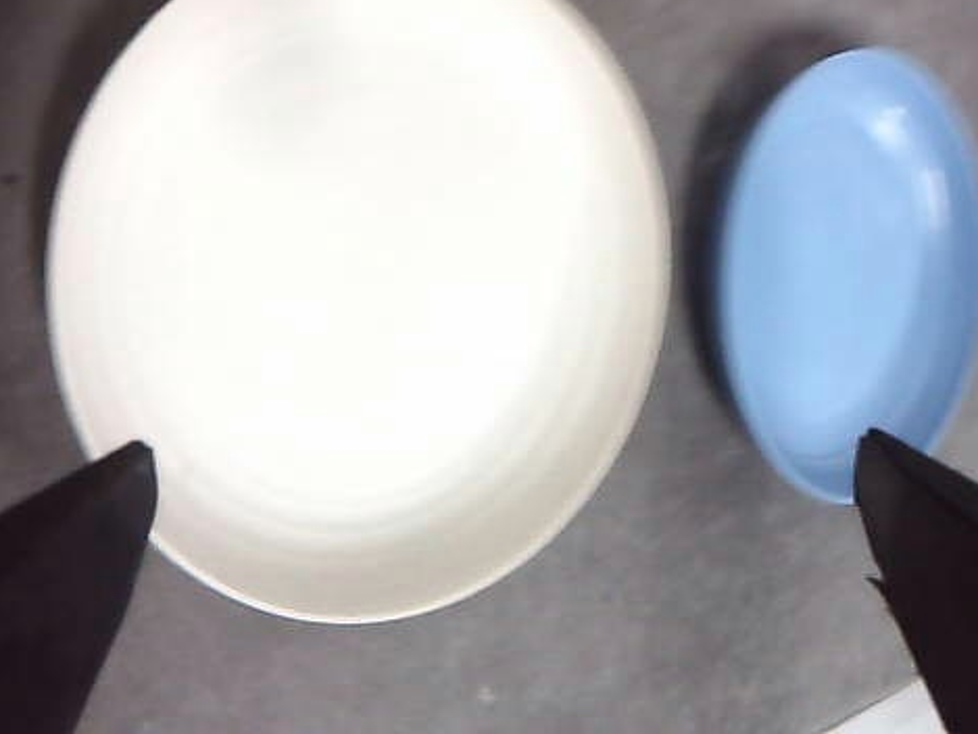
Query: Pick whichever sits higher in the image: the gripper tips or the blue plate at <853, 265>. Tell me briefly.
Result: The blue plate at <853, 265> is higher in the image.
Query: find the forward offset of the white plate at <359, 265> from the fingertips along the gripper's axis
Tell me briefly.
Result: 6.6 in from the fingertips.
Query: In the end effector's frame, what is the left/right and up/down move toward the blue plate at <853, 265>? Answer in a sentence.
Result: Aligning the claw with the blue plate at <853, 265> in gripper coordinates takes 6.3 in to the right and 3.8 in down.
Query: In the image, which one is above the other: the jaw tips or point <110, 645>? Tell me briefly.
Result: In the image, the jaw tips are above point <110, 645>.
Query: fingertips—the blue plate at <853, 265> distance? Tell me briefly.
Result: 14.0 in away.
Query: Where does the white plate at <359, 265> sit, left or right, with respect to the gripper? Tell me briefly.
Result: Should be left.
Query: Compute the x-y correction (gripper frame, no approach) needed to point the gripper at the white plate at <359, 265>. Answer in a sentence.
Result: Go 1.9 in to the left and 1.6 in down.
